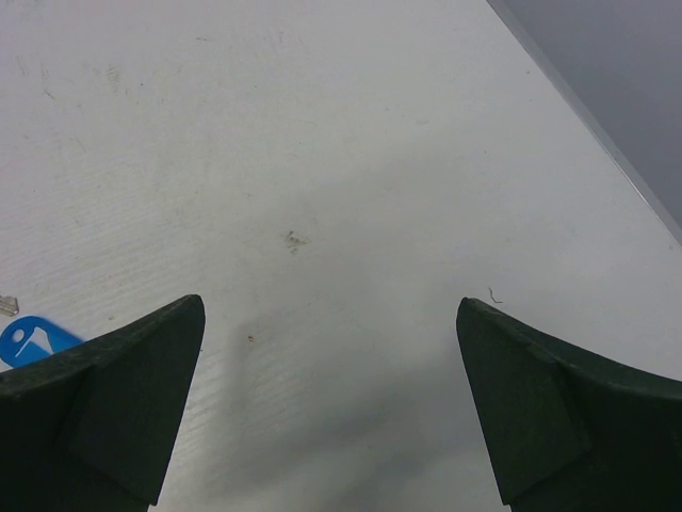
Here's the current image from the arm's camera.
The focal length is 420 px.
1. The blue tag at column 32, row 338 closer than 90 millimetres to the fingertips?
No.
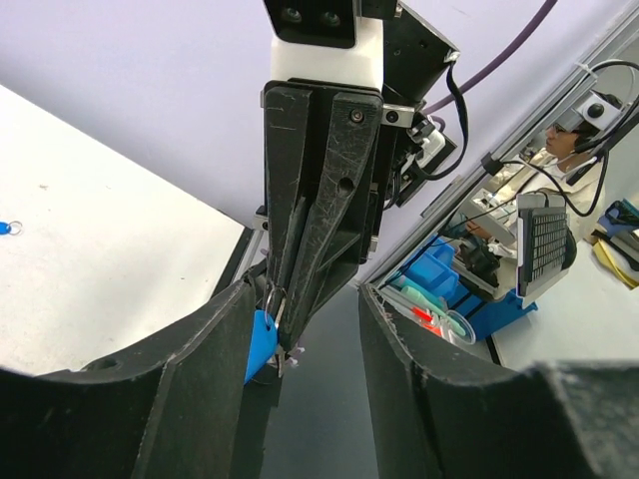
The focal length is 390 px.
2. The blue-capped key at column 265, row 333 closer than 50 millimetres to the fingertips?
Yes.
